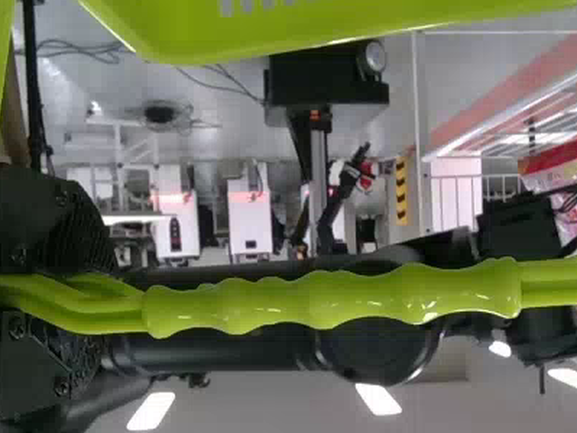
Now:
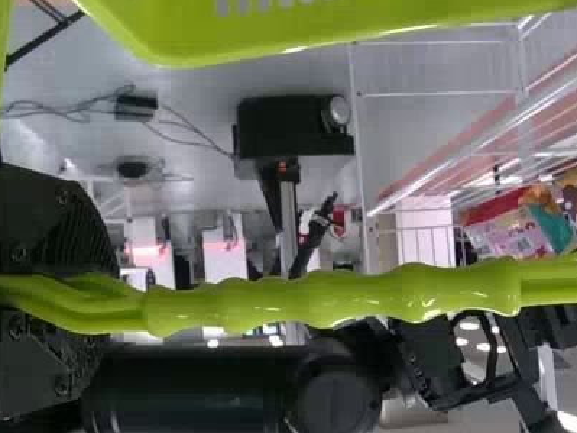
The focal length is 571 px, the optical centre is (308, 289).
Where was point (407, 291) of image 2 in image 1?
moved
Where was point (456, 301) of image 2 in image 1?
moved
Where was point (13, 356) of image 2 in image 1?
on the gripper
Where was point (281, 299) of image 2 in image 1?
moved
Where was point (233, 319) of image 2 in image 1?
moved
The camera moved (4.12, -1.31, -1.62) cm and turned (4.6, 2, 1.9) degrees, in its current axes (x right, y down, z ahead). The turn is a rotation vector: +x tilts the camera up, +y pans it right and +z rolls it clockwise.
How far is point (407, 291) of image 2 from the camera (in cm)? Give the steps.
Match in image 1: it moved, so can't triangulate
Depth ~ 14.0 cm
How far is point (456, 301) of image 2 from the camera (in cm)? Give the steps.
Match in image 1: it moved, so can't triangulate
Depth ~ 13.9 cm
